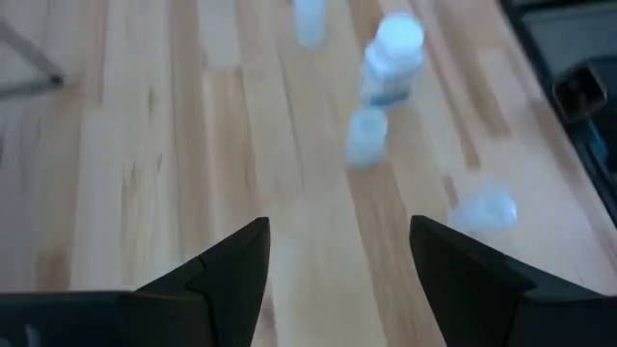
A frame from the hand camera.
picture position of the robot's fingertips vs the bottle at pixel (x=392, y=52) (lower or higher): Lower.
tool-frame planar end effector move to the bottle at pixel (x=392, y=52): 5.7 cm right / 6.4 cm up.
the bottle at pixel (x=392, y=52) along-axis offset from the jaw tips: 18.4 cm.
